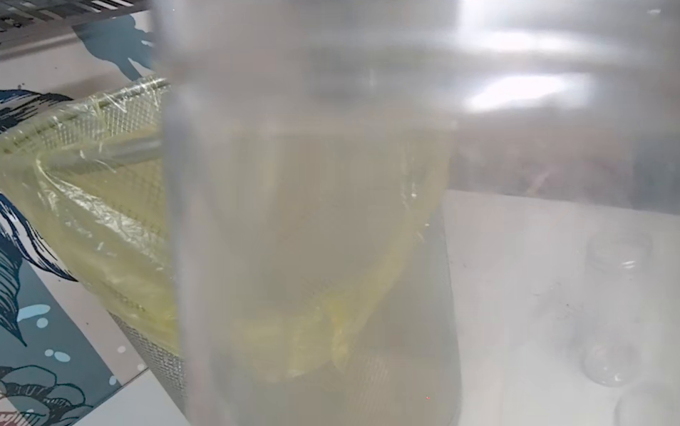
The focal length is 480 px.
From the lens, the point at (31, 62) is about 57.5 centimetres away.
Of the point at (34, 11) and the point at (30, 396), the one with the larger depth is the point at (30, 396).
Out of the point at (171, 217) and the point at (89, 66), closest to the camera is the point at (171, 217).
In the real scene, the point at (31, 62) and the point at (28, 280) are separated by 20.7 centimetres, point to point.
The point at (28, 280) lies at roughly 57.3 centimetres from the camera.
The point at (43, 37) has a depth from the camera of 58.1 centimetres.
